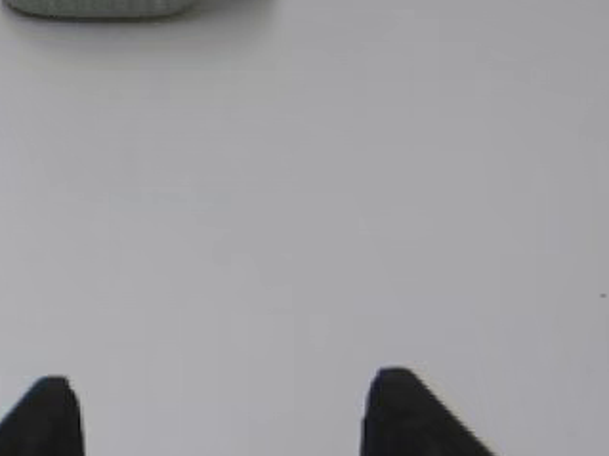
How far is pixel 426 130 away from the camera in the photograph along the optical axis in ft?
1.508

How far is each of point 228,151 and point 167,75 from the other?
6.5cm

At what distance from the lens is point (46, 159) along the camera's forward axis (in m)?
0.441

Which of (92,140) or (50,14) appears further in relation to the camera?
(50,14)

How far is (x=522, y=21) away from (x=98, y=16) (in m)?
0.227

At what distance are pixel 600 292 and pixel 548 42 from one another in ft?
0.528

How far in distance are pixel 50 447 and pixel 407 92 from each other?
399mm

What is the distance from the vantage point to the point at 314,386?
364mm

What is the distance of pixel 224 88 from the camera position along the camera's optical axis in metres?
0.477

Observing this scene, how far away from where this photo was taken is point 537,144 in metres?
0.455

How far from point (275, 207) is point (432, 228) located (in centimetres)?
7.0

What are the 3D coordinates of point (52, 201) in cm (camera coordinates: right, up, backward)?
(-11.6, 1.2, -42.4)

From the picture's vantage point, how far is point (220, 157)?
0.445m

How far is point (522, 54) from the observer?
0.497 metres

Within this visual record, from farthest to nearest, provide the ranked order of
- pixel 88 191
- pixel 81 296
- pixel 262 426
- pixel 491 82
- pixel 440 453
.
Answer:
1. pixel 491 82
2. pixel 88 191
3. pixel 81 296
4. pixel 262 426
5. pixel 440 453

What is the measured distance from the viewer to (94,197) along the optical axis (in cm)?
42.5

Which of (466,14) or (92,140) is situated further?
(466,14)

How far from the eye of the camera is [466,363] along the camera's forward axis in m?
0.375

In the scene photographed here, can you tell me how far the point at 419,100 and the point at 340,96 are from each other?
3.9 centimetres

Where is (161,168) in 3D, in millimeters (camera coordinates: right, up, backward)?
(-68, 28, -439)

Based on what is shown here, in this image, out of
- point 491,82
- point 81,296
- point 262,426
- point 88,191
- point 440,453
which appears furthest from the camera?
point 491,82

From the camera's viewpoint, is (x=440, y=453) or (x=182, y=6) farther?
(x=182, y=6)

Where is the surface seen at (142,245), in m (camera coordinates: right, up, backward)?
(-0.071, -0.008, -0.408)
